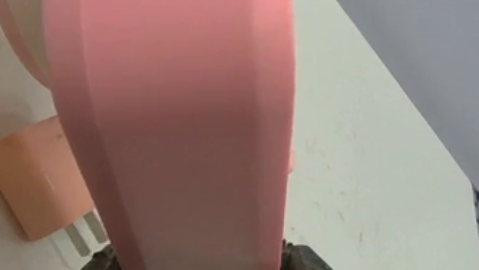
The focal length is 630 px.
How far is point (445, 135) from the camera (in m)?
0.810
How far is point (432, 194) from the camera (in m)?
0.675
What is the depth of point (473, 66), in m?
0.728
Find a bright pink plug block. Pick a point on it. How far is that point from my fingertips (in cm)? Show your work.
Where the fingertips would meet: at (204, 251), depth ≈ 14.9 cm
Bright pink plug block: at (169, 10), depth ≈ 7.2 cm
Ahead = object depth − fingertip depth = 7.2 − 14.9 = -7.7 cm
Right of the fingertips ≈ -0.2 cm
Down from the fingertips ≈ -3.7 cm
Total distance = √(ahead² + right² + down²) = √((-7.7)² + (-0.2)² + (-3.7)²) = 8.5 cm
